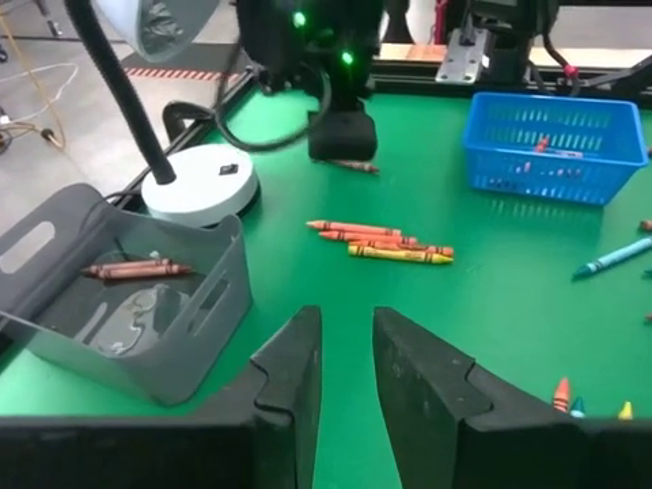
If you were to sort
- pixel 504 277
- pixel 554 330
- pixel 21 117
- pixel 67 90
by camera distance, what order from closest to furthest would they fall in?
pixel 554 330 → pixel 504 277 → pixel 21 117 → pixel 67 90

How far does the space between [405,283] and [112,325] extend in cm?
25.8

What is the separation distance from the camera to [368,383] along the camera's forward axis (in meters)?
0.32

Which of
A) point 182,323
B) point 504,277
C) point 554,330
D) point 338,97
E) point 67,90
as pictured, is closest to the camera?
point 182,323

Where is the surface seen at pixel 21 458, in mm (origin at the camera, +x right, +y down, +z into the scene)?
(-25, 18, 34)

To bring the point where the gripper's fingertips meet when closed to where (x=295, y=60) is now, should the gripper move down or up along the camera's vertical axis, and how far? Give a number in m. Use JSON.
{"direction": "up", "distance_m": 0.171}

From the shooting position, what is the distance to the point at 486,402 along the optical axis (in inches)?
2.44

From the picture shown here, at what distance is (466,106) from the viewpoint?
57.7 cm

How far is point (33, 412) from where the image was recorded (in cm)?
32.5

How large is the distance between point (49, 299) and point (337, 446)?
0.29m

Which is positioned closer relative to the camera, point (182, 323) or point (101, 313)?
point (182, 323)

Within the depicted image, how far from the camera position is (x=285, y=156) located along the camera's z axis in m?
0.54

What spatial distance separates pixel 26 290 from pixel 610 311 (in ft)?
1.57

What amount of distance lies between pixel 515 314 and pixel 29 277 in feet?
1.34

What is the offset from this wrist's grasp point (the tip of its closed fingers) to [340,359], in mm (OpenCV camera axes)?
(5, 67, 224)

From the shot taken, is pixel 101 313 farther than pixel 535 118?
No

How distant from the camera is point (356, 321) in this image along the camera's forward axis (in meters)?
0.36

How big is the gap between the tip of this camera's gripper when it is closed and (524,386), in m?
0.25

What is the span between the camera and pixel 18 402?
33.1cm

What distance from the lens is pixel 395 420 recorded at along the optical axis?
0.09 meters

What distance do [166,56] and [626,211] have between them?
426mm

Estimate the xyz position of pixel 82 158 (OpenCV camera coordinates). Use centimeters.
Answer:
(-127.8, -45.2, 224.6)

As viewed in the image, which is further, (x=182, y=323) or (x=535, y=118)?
(x=535, y=118)

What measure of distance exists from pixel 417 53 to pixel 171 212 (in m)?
0.48

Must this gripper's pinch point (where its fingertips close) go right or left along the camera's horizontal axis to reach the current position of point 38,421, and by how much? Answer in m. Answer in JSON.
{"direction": "left", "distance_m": 0.029}

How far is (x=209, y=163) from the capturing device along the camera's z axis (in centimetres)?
48.7

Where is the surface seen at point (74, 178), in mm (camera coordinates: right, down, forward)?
(-1247, -326, 2117)
